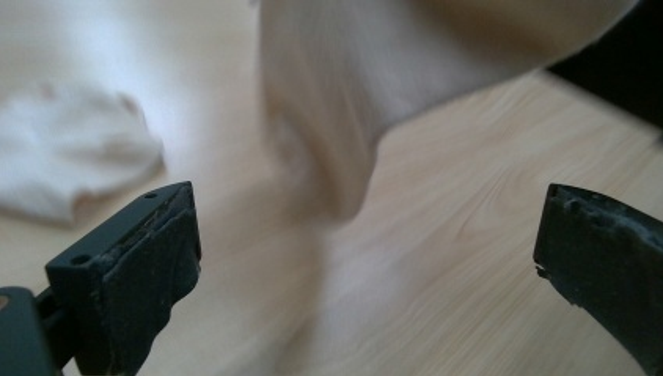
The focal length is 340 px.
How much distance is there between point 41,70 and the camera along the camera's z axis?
0.229 metres

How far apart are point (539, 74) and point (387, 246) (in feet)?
1.285

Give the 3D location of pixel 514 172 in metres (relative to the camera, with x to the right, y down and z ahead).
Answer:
(0.140, -0.012, 0.261)

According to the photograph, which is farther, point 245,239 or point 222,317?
point 245,239

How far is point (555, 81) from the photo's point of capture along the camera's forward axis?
43.4 cm

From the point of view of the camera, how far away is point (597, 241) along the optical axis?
70 millimetres

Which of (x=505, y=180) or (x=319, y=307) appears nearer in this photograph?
(x=319, y=307)

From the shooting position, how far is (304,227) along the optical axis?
180 mm

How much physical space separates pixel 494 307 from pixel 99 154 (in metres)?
0.214

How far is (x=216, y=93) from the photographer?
251mm

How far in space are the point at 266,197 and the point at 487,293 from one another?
0.127 metres

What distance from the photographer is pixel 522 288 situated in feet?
0.594

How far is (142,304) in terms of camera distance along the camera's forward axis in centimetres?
6.6

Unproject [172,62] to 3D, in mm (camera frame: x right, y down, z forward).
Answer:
(-127, -100, 271)

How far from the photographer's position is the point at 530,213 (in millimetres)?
228

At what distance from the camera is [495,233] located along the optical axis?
0.207m

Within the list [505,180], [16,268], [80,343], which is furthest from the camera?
[505,180]

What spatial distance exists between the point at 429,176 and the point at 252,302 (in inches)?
5.75

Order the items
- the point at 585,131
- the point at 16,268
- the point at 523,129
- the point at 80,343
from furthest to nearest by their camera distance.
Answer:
the point at 585,131 > the point at 523,129 > the point at 16,268 > the point at 80,343

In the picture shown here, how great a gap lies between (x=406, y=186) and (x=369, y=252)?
0.206 ft

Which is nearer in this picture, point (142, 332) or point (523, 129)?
point (142, 332)

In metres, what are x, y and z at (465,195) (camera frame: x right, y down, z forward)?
(0.090, 0.005, 0.228)

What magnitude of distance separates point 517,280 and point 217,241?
0.159m
